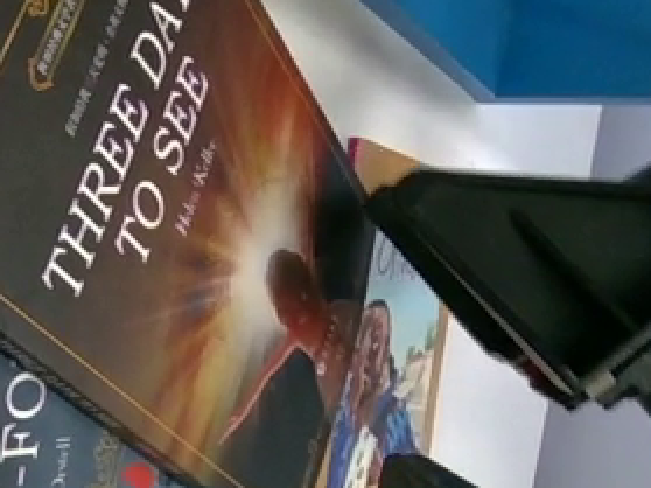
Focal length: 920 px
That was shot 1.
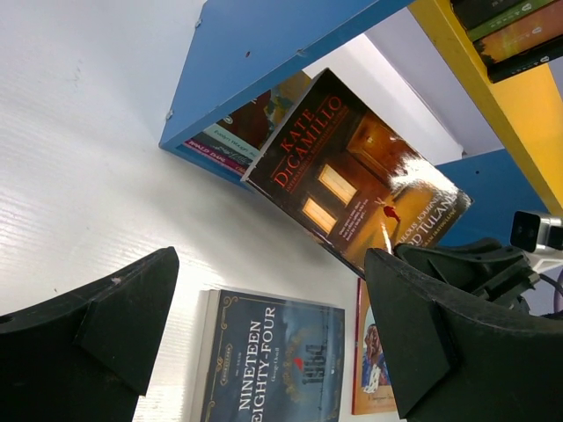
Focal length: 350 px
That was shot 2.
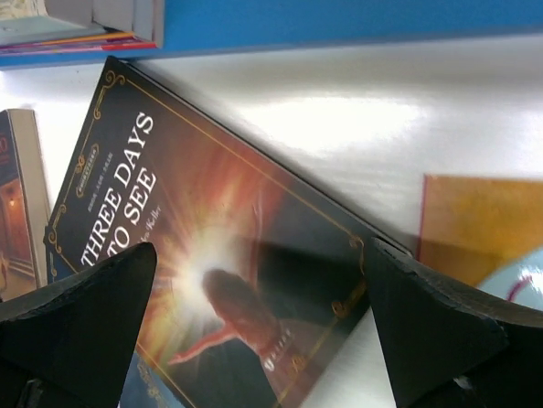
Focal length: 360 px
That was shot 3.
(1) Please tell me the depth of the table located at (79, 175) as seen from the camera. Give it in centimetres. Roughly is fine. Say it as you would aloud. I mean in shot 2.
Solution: twenty-nine centimetres
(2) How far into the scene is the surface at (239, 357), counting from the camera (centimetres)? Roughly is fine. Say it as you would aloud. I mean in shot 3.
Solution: eighteen centimetres
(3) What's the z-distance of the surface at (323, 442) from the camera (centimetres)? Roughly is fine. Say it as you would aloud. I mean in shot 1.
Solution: thirty-four centimetres
